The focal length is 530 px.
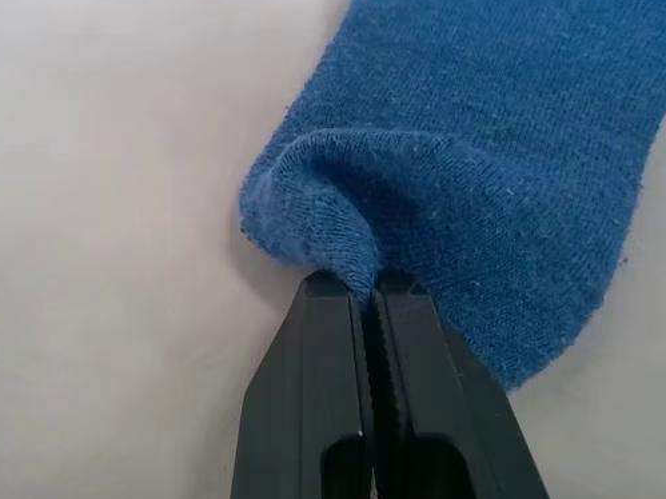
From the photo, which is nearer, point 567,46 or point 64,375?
point 64,375

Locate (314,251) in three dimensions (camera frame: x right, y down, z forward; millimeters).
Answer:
(-3, 0, 91)

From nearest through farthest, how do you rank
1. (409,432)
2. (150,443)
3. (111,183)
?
1. (409,432)
2. (150,443)
3. (111,183)

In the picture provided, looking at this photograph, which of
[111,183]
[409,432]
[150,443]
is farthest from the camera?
[111,183]

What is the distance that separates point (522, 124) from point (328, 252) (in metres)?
0.054

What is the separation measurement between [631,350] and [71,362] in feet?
0.326

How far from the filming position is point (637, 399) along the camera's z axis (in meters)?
0.088

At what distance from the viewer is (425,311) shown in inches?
2.99

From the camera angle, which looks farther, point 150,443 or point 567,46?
point 567,46

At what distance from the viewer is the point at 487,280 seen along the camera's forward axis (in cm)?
9.4

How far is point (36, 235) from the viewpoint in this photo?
10.9 cm

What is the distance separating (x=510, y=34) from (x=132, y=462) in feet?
0.401

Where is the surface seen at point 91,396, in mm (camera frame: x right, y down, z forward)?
(-43, 27, 91)

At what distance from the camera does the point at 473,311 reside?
0.303ft

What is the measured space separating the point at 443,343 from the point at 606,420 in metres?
0.036

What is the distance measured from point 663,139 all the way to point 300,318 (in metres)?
0.091

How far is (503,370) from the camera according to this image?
0.293 feet

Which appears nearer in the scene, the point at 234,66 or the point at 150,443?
the point at 150,443

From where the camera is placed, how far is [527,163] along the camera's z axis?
0.348ft

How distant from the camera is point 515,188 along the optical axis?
0.318 ft

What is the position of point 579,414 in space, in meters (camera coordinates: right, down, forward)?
(0.040, 0.027, 0.086)

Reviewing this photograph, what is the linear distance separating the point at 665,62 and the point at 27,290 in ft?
0.486

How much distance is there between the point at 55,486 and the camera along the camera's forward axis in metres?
0.084
